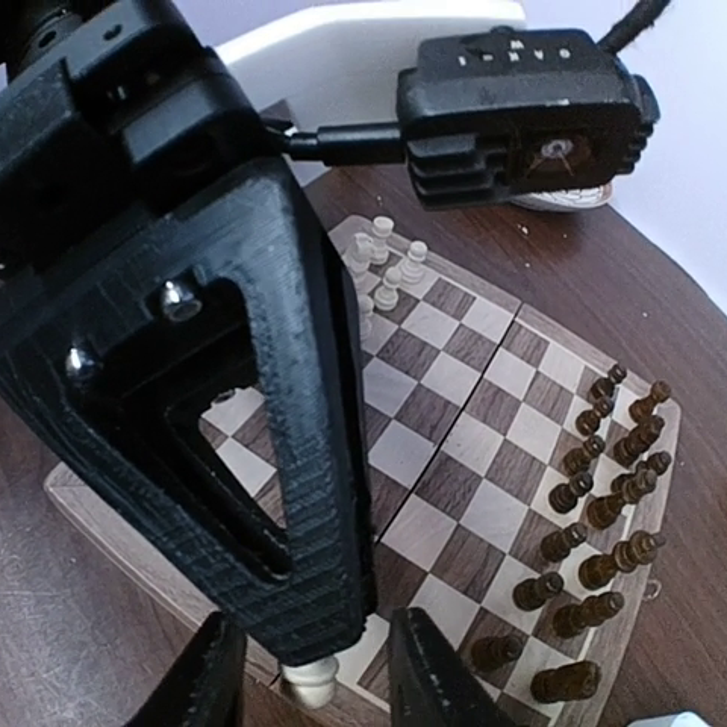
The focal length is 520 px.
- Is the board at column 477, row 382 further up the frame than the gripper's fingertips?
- Yes.
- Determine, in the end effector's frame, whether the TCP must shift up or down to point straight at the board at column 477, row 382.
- Move down.
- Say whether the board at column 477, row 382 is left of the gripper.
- No.
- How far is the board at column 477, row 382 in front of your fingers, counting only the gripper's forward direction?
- About 199 millimetres along the axis.
